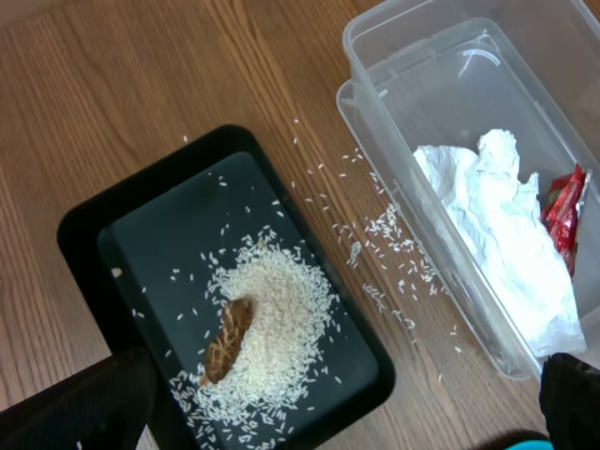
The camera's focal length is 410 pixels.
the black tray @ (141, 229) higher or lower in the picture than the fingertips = higher
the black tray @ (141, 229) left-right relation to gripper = left
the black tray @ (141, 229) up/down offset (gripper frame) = down by 9.6 centimetres
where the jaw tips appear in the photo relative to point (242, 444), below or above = above
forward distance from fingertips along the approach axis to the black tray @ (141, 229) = 26.6 centimetres
